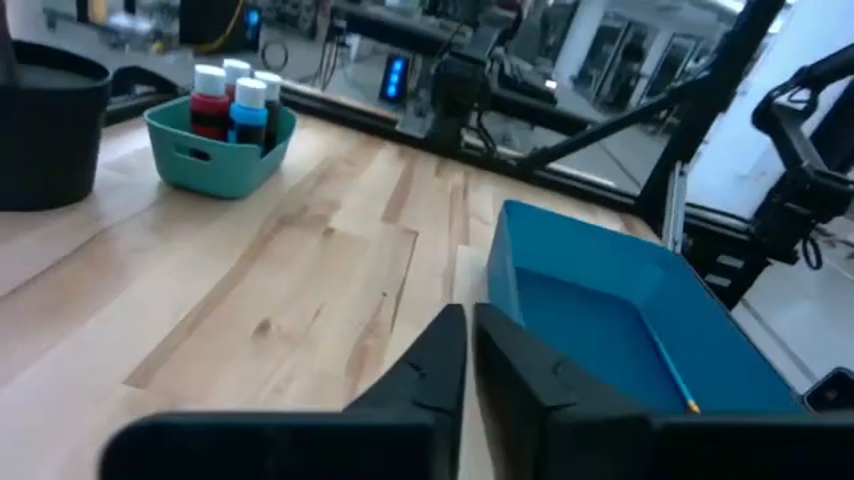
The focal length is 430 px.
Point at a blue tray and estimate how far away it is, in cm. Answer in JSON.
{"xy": [579, 275], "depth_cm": 45.7}
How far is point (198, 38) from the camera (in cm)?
411.5
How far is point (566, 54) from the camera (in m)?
4.851
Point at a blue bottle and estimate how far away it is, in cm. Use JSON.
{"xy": [247, 111], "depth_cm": 40.8}
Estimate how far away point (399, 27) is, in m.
1.074
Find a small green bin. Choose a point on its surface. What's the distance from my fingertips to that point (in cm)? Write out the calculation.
Where the fingertips would meet: pixel (470, 320), depth ≈ 11.0 cm
Small green bin: pixel (211, 167), depth ≈ 38.6 cm
Ahead = object depth - fingertip depth = 38.6 - 11.0 = 27.6 cm
Right of the fingertips ≈ -20.7 cm
Down from the fingertips ≈ -8.8 cm
Straight-line distance = √(ahead² + right² + down²) = √(27.6² + (-20.7)² + (-8.8)²) = 35.6 cm
